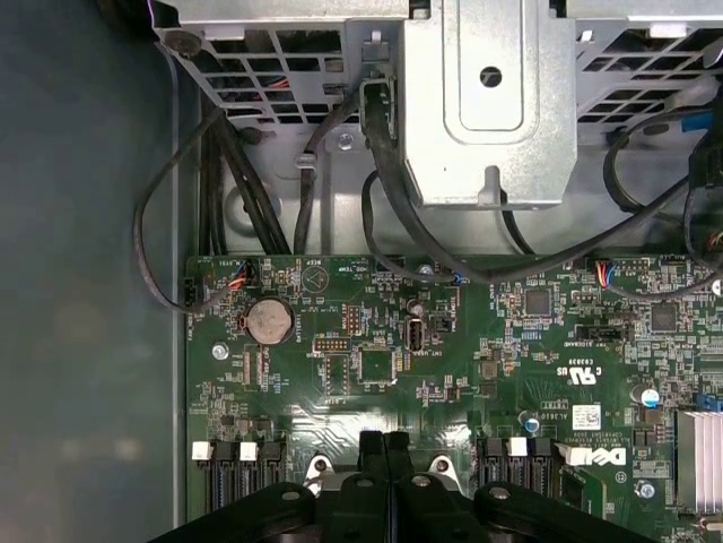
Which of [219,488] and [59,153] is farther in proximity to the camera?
[219,488]

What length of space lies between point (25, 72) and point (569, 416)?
0.235 metres

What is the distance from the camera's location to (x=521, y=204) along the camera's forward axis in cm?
12.5

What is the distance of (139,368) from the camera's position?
17.2cm

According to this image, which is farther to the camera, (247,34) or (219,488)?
(219,488)

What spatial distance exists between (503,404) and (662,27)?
6.03 inches

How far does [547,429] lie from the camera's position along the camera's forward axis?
0.205 metres

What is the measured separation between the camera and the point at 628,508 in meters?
0.204

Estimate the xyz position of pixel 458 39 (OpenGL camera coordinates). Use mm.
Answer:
(28, 67, -125)

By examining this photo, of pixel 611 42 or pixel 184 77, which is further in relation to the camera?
pixel 184 77

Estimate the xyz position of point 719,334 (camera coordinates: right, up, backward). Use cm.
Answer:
(16.6, -2.7, -20.4)

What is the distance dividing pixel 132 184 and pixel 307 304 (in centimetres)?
8.7

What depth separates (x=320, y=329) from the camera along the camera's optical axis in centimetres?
20.7

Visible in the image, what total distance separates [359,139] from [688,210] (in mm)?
152

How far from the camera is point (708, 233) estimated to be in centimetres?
20.4

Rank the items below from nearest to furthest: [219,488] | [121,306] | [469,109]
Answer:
[469,109] → [121,306] → [219,488]

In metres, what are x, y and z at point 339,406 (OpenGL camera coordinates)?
(-0.009, -0.060, -0.206)

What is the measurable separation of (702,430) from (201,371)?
0.741 feet

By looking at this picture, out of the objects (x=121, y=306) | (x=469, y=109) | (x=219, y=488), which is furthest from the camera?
(x=219, y=488)

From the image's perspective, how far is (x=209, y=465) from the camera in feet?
0.634

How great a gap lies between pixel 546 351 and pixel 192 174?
18.7 centimetres

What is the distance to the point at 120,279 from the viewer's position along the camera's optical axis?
15.9 cm

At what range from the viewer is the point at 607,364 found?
205mm
